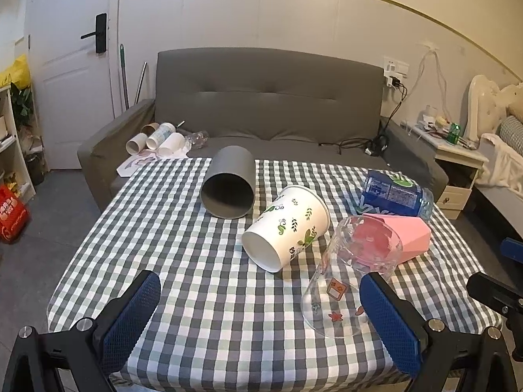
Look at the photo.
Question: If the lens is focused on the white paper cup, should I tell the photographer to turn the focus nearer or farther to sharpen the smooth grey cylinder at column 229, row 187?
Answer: farther

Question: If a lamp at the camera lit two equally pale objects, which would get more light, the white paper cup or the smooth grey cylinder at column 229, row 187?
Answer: the white paper cup

